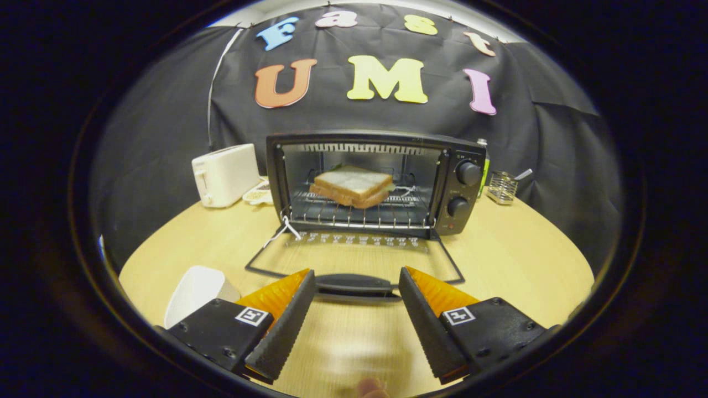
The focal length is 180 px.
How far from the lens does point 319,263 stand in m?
0.24

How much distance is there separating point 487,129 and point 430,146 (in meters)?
0.73

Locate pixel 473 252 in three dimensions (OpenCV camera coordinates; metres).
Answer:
(0.200, 0.101, 0.253)

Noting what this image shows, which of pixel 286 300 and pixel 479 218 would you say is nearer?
pixel 286 300

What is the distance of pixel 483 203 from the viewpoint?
436 millimetres

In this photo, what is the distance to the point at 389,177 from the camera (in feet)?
0.95

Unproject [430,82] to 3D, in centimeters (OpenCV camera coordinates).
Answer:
(32.3, -62.4, 56.8)

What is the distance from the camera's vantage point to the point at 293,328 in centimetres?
7.4

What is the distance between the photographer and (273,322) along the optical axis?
6.4cm

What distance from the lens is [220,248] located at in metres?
0.24

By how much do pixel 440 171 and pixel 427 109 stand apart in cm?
59.3

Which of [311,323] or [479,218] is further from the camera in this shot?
[479,218]

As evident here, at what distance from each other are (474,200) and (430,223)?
3.44 inches

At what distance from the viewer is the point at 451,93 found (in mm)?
571

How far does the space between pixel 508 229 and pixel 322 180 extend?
1.406 ft

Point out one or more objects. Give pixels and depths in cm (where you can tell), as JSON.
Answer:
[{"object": "desk", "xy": [525, 260]}, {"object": "door handle", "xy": [354, 283]}, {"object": "white cup", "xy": [197, 289]}, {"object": "sandwich", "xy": [352, 187], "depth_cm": 26.8}, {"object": "toaster oven", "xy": [376, 182], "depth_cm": 27.7}]

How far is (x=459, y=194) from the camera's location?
9.53 inches

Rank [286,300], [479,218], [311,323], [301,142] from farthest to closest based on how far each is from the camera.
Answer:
[479,218]
[301,142]
[311,323]
[286,300]
